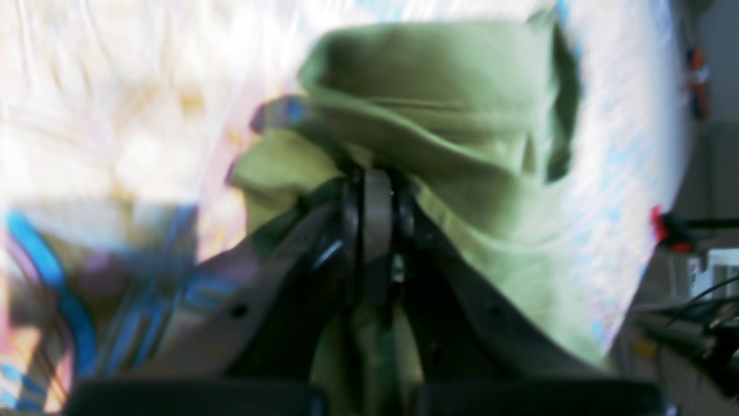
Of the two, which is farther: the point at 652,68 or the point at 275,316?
the point at 652,68

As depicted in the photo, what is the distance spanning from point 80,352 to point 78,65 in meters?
0.083

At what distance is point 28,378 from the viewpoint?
81mm

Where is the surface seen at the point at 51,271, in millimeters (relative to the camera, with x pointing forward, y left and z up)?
(85, 89, -17)

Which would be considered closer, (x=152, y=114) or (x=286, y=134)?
(x=152, y=114)

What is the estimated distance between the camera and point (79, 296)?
8.9 centimetres

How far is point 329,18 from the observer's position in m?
0.144

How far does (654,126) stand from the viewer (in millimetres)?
585

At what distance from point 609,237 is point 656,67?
463 mm

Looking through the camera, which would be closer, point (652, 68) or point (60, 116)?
point (60, 116)

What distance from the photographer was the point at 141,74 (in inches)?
3.90

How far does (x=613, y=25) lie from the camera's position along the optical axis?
0.429 m

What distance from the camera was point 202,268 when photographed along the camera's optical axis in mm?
109

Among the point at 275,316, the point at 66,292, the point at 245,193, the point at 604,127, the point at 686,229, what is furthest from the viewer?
the point at 686,229

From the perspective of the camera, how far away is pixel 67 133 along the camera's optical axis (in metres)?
0.088

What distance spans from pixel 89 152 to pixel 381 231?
0.089 meters

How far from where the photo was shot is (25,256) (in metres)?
0.082

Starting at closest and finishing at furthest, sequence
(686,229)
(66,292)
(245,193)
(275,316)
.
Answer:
(275,316), (66,292), (245,193), (686,229)

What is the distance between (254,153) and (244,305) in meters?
0.072

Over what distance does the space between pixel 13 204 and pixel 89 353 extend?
45 mm

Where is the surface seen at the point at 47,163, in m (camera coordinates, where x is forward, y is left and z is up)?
(0.085, 0.090, 0.013)

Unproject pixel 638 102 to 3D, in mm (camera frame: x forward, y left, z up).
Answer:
(512, -433, 179)

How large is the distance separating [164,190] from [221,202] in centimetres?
1.8
